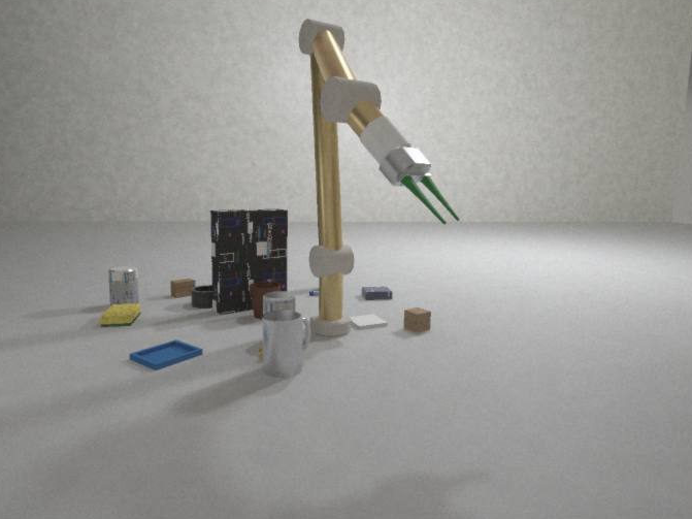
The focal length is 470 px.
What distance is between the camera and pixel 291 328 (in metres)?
0.89

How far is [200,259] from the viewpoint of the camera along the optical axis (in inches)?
84.79

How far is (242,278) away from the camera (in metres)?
1.32

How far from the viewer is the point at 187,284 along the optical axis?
148.3cm

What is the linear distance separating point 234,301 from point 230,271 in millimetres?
87

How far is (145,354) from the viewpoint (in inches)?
39.26

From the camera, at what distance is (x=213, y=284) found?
132.0cm

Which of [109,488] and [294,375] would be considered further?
[294,375]

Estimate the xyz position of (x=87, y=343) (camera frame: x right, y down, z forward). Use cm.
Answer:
(-58.0, 18.6, 106.8)

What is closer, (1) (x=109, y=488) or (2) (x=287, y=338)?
(1) (x=109, y=488)

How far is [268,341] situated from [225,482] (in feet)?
1.07

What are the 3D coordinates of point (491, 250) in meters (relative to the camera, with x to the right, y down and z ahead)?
(0.826, -0.054, 2.624)

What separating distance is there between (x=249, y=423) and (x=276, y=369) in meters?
0.17

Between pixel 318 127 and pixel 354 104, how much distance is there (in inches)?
11.94

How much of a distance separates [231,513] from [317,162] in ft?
2.55

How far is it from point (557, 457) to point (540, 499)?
105mm

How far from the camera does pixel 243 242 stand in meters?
1.30

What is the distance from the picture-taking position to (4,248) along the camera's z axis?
2371 mm

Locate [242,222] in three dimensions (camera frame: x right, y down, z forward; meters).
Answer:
(-0.284, -0.103, 1.293)

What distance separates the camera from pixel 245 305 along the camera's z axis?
1.34 meters
